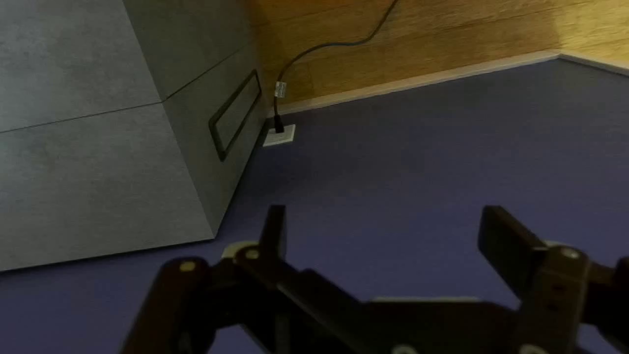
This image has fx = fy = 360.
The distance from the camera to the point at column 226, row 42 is 74.1 centimeters.
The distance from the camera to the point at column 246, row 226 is 54.4 centimeters.
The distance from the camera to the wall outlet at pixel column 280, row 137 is 88.4 centimeters.
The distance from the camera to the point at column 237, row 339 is 36.0 centimeters.
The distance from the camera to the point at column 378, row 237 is 46.0 centimeters.
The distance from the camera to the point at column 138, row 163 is 46.3 centimeters.
